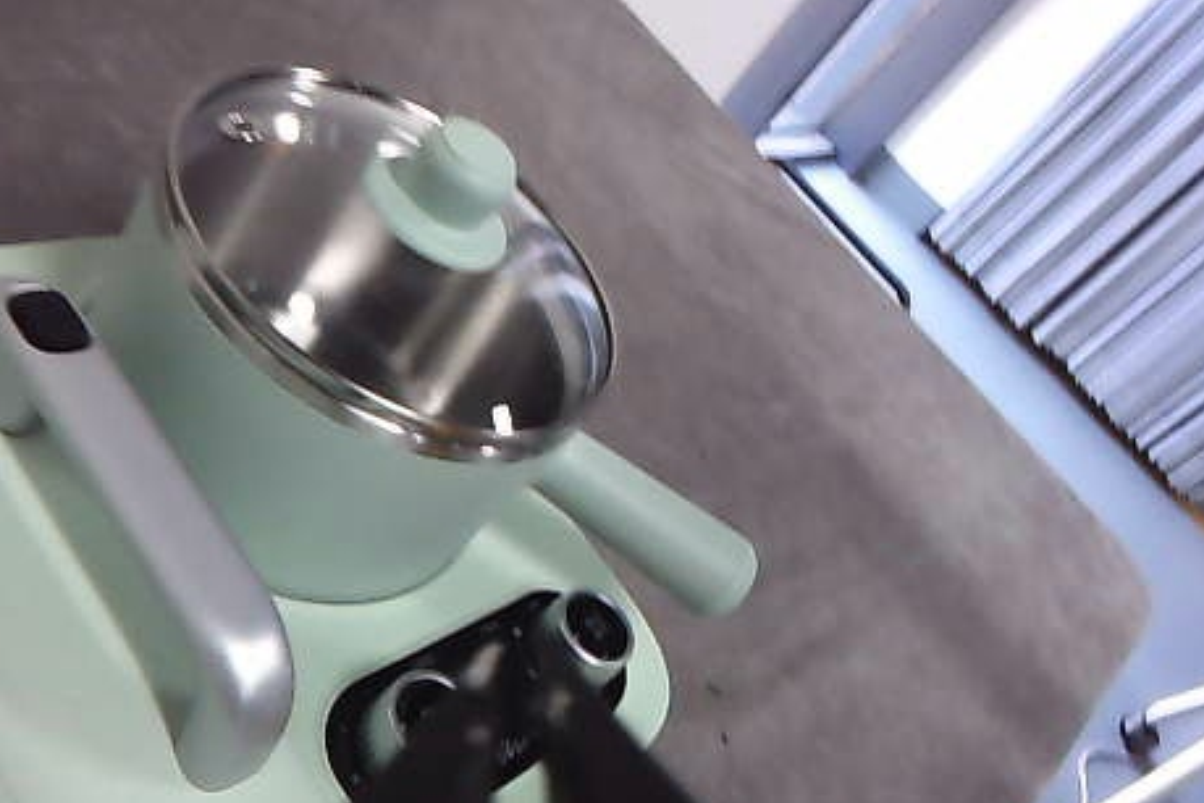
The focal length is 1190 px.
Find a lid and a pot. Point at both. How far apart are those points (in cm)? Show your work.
Lid: pixel (363, 240), depth ~ 35.2 cm
Pot: pixel (410, 371), depth ~ 33.2 cm
Gap in the image plane ~ 4.3 cm
Depth gap = 35.2 - 33.2 = 2.0 cm
Distance = sqrt(gap in the image plane**2 + depth gap**2) = sqrt(4.3**2 + 2.0**2) = 4.7 cm
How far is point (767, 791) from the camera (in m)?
0.518
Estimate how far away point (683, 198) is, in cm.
87.0
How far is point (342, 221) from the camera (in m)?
0.356
